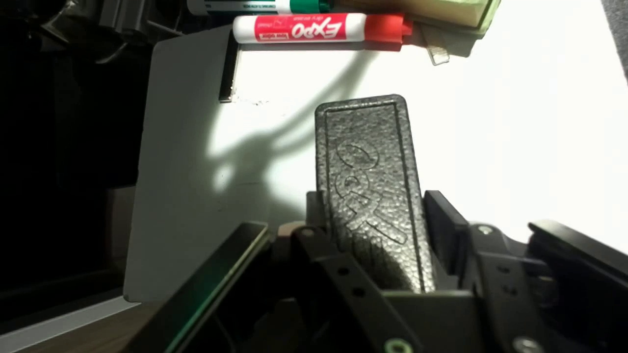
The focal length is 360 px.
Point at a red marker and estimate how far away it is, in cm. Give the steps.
Location: (330, 27)
Opposite edges: (233, 28), (411, 28)
Size in pixels = 411 − 233 = 178 px
Actual size ≈ 12.2 cm
Distance from the camera = focal length × actual size ÷ size in pixels = 360 × 12.2 ÷ 178 = 24.7 cm
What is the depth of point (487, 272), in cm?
9.6
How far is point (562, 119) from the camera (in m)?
0.194
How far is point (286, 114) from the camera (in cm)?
24.5
